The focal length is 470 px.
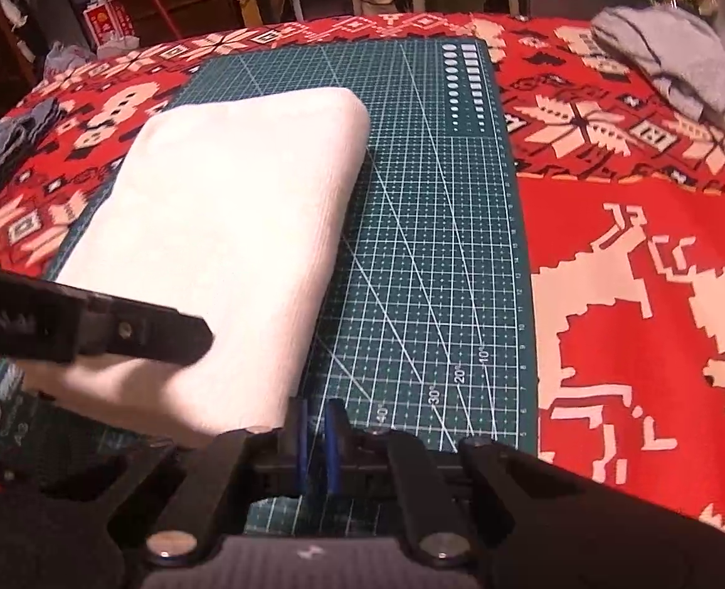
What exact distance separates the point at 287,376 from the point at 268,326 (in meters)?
0.020

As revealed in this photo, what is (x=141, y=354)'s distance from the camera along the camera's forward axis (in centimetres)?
13.5

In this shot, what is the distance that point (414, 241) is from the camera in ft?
0.797

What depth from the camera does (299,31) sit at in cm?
47.7

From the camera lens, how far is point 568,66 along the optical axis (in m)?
0.361

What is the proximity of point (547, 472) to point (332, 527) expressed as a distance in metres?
0.104

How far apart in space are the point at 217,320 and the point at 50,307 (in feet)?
0.264

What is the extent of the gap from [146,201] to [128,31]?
6.597ft

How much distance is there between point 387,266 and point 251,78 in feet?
0.914

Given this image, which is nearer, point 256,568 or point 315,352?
point 256,568

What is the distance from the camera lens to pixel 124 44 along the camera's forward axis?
5.083 ft

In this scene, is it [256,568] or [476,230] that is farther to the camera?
[476,230]

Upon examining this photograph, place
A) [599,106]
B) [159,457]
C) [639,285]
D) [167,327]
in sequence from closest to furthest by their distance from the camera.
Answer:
[159,457]
[167,327]
[639,285]
[599,106]

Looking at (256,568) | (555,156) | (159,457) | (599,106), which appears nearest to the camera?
(256,568)

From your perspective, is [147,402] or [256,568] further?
[147,402]

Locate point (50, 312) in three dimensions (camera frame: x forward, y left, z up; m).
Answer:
(0.095, 0.075, -0.004)

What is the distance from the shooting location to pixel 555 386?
184mm

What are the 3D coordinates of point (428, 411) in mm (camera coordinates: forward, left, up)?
(184, -27, -47)

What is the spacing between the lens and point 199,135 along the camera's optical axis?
0.805ft

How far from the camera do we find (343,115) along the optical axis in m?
0.248

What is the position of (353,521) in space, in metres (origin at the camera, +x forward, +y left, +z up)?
(0.154, 0.002, -0.082)

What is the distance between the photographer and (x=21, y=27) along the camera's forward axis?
139.5 centimetres

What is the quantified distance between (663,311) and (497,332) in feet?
0.302
